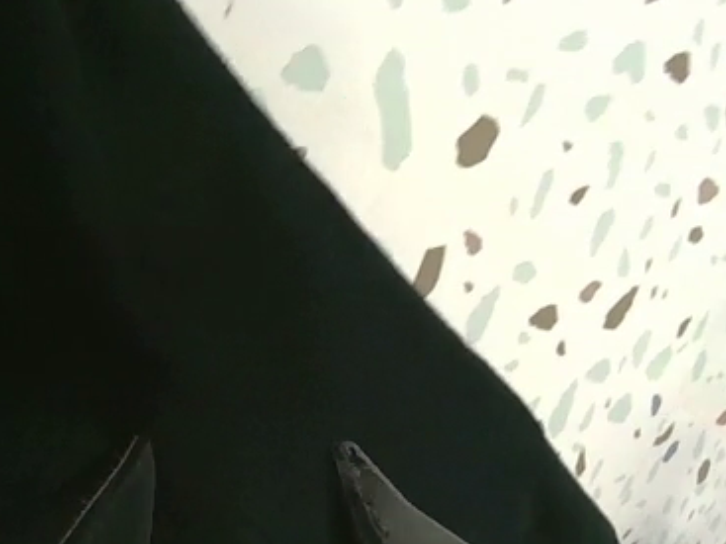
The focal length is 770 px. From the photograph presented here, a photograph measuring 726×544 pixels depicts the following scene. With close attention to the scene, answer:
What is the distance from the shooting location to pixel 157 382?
0.17 meters

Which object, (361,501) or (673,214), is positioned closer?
(361,501)

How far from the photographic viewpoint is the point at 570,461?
363 millimetres

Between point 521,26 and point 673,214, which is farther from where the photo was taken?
point 673,214

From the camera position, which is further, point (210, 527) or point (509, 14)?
point (509, 14)

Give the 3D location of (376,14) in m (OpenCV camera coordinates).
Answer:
(0.003, -0.064, 0.199)

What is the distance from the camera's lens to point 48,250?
0.455 feet

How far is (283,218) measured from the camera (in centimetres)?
18.3

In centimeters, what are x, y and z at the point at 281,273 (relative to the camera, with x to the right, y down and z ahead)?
(-2.0, 0.1, 18.7)

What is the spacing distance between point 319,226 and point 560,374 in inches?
6.71

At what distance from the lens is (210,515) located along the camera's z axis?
18.3cm

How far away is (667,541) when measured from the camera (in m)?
0.50

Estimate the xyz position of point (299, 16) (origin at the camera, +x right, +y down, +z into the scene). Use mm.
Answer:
(-15, -59, 182)

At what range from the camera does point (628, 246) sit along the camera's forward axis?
332mm

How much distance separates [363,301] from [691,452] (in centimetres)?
33.9

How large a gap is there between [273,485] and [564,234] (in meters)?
0.15

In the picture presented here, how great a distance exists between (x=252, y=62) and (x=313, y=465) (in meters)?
0.11

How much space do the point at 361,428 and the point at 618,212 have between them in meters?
0.15

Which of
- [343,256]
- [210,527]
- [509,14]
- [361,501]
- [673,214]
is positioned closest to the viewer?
[361,501]

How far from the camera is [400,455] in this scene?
0.24 m

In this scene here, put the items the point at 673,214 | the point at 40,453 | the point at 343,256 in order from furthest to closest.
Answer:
the point at 673,214 → the point at 343,256 → the point at 40,453

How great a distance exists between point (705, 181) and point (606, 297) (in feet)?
0.25

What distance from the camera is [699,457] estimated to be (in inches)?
19.15
